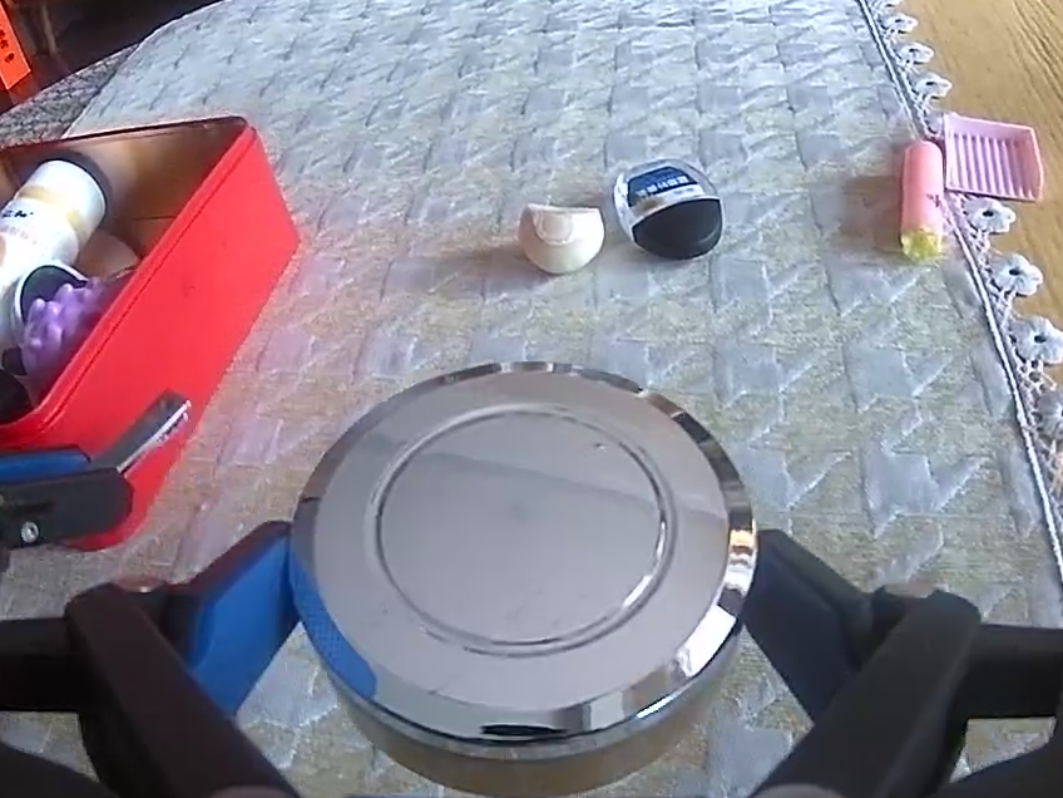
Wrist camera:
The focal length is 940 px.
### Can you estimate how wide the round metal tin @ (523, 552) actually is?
~56 millimetres

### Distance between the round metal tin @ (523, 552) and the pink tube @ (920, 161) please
~293 millimetres

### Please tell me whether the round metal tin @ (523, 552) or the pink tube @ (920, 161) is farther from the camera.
the pink tube

